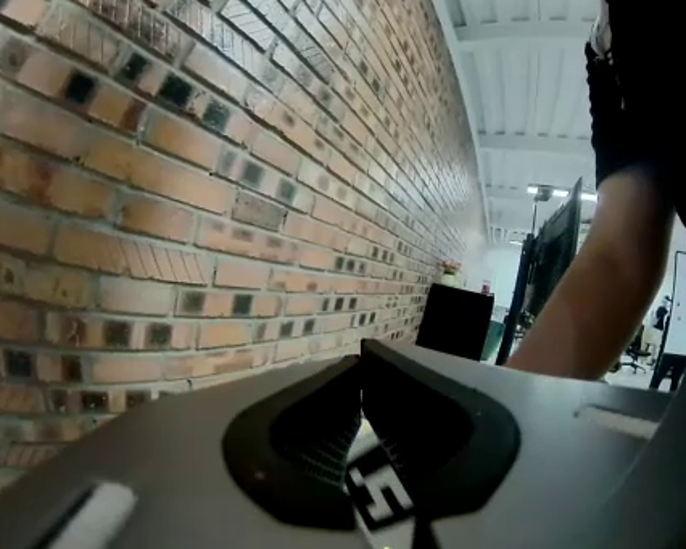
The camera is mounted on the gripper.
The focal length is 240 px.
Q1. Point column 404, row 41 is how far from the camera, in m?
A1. 0.635 meters

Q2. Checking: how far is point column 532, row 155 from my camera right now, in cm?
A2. 241.7 centimeters

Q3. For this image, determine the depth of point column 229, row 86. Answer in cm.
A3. 30.8 centimeters

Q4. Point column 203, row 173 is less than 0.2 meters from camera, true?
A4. nope

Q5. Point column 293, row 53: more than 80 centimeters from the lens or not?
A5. nope

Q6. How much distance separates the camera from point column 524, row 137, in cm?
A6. 216.5 centimeters

